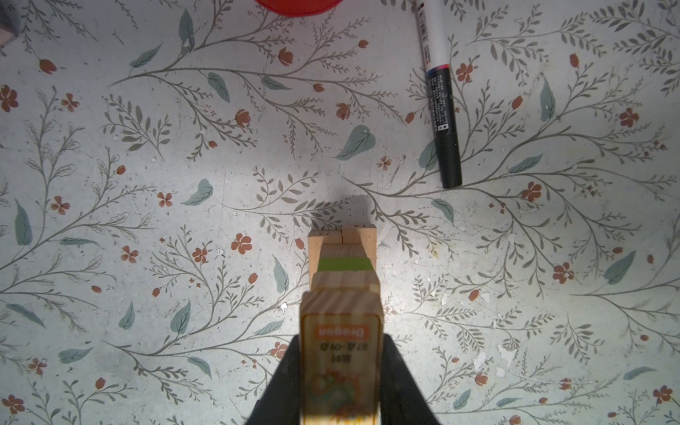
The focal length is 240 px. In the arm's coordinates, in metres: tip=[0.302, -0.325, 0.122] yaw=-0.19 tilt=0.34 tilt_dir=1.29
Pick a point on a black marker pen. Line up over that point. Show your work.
Black marker pen: at (439, 110)
Spot straight below the gripper: (338, 351)
Error right in the picture ≈ 0.077 m
Error up in the picture ≈ 0.108 m
Picture right, in the arm's axes = (cos(yaw), sin(yaw)) = (cos(-0.19), sin(-0.19)) = (0.982, -0.189)
Picture up, in the arm's axes = (-sin(yaw), cos(yaw)) = (0.189, 0.982)
Move = error right × picture right + error up × picture up = 0.077 × (0.982, -0.189) + 0.108 × (0.189, 0.982) = (0.096, 0.092) m
Target = tip + move = (0.302, -0.325) + (0.096, 0.092) = (0.398, -0.233) m
Distance to move = √(0.096² + 0.092²) = 0.133 m
Already lined up (within 0.02 m)? 0.133 ≥ 0.02, so no
